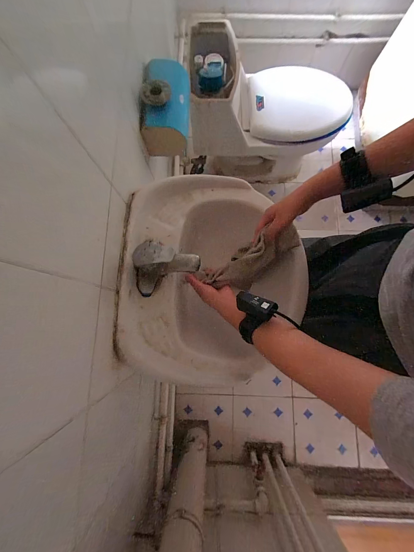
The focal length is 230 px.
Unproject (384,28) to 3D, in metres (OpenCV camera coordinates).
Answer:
(0.926, -1.292, 1.217)

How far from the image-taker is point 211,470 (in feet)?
3.299

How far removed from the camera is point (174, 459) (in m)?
0.960

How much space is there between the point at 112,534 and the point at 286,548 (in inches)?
20.79

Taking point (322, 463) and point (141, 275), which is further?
point (322, 463)

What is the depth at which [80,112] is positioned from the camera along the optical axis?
4.423ft

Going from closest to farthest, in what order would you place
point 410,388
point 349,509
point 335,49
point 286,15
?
1. point 410,388
2. point 349,509
3. point 286,15
4. point 335,49

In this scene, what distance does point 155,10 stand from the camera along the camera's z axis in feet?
3.912

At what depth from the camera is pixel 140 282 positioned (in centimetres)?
51.1

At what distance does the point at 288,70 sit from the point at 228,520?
1778 millimetres

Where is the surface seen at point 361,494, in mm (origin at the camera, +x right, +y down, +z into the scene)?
(702, 995, 1064)

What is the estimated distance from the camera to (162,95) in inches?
24.37

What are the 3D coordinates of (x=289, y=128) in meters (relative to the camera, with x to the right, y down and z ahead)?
(0.353, -0.631, 1.002)

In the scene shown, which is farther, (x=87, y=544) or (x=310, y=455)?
(x=310, y=455)

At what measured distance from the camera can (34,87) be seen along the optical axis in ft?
4.160

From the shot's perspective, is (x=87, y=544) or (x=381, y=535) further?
(x=381, y=535)

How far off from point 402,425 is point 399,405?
14 millimetres

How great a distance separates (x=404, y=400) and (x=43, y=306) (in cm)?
98.1

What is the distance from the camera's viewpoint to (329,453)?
3.623ft

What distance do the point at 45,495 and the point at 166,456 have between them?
0.401m

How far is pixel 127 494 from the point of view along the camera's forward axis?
2.436 ft

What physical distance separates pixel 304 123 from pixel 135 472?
4.924 ft

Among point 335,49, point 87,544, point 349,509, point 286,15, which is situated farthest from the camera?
point 335,49
